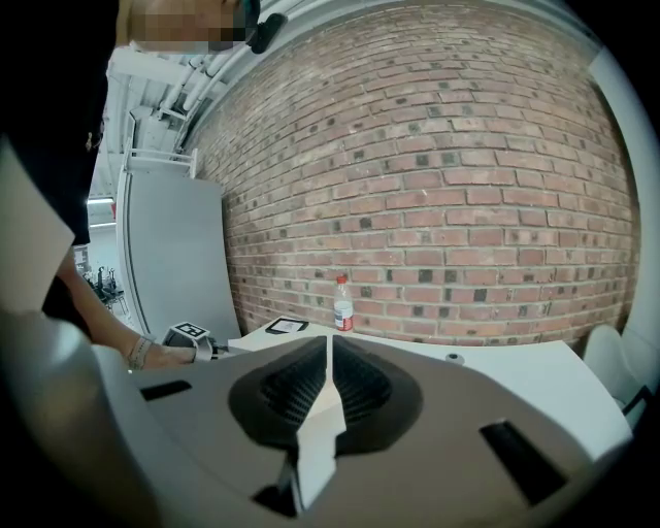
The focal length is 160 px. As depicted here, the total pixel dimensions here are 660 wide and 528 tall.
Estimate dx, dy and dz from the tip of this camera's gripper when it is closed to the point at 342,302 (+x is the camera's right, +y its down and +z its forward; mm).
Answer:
(50, 88, 414)

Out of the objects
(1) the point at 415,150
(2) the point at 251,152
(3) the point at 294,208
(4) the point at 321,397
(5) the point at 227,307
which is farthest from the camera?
(5) the point at 227,307

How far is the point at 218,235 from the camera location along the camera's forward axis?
772mm

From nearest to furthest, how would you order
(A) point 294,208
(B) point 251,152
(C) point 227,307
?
(A) point 294,208 < (B) point 251,152 < (C) point 227,307

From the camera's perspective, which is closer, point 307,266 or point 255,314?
point 307,266

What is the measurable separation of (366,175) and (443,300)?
0.472 m

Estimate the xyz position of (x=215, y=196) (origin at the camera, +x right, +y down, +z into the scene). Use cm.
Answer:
(-65.8, -37.2, 73.6)

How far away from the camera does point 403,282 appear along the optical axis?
472mm

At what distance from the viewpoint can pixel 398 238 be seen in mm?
460

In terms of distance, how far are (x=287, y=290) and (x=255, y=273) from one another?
0.792 ft

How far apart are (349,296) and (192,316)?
2.650 ft

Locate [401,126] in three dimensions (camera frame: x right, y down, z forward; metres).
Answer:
(0.232, -0.439, 0.386)

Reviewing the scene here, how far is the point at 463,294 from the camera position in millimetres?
387

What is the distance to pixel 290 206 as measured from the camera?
2.069 feet

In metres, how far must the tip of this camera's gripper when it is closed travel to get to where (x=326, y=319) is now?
0.559

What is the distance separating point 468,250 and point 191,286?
1.159 metres

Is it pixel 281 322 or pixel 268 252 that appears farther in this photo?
pixel 268 252

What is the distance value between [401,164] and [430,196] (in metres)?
0.134

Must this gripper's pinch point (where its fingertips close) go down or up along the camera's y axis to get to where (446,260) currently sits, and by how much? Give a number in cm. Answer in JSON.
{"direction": "up", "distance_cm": 5.6}

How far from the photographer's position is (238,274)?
89.6 centimetres

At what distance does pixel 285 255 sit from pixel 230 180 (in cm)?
65.4

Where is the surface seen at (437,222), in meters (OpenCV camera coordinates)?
(0.316, -0.115, 0.398)

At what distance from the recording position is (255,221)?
74.8 cm

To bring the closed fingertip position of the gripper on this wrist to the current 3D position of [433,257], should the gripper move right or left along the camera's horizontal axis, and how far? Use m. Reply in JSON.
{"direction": "right", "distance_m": 0.318}

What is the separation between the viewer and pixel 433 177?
380 millimetres

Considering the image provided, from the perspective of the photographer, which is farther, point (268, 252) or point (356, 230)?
point (268, 252)

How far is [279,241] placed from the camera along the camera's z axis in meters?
0.686
